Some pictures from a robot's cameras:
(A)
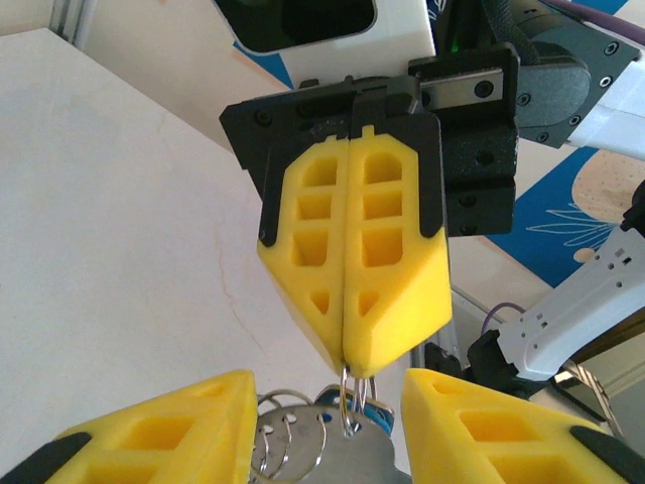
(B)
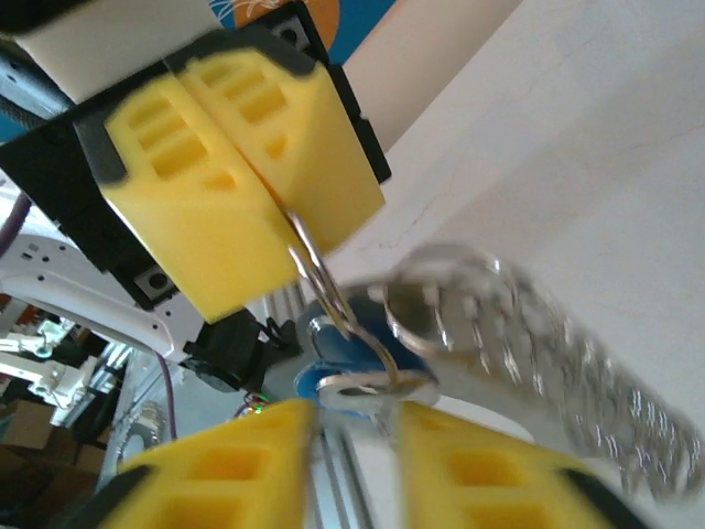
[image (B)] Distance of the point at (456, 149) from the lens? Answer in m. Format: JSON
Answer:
{"estimate_m": 0.566}
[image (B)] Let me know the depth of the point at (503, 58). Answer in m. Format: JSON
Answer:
{"estimate_m": 0.597}
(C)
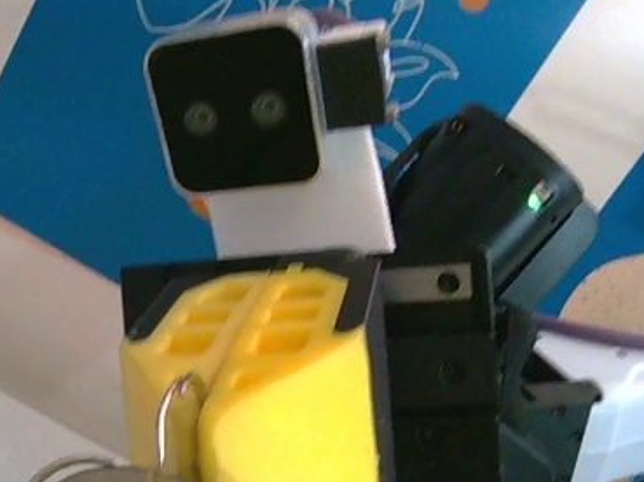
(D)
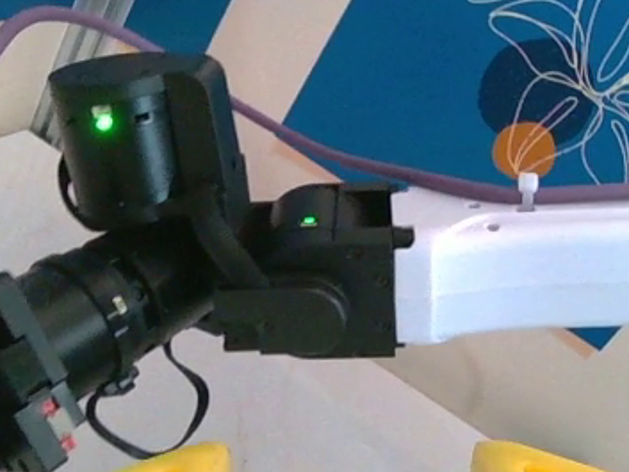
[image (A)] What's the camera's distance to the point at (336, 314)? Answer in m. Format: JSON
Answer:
{"estimate_m": 0.097}
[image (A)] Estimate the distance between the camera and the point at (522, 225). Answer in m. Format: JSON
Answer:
{"estimate_m": 0.733}
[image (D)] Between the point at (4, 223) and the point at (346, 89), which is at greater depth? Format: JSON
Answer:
{"estimate": "point at (346, 89)"}
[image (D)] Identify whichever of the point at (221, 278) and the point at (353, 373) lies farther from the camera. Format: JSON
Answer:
{"estimate": "point at (353, 373)"}
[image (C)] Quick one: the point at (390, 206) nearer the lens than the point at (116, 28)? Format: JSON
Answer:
{"estimate": true}
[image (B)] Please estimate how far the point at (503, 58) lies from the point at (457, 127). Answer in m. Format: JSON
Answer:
{"estimate_m": 0.119}
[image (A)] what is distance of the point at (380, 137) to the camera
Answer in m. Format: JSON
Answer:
{"estimate_m": 0.114}
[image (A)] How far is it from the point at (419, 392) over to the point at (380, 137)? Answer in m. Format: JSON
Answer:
{"estimate_m": 0.070}
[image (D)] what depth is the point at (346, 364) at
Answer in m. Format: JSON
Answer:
{"estimate_m": 0.717}
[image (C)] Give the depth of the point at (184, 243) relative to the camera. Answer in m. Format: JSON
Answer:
{"estimate_m": 0.656}
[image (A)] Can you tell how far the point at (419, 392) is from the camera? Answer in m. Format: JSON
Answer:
{"estimate_m": 0.078}
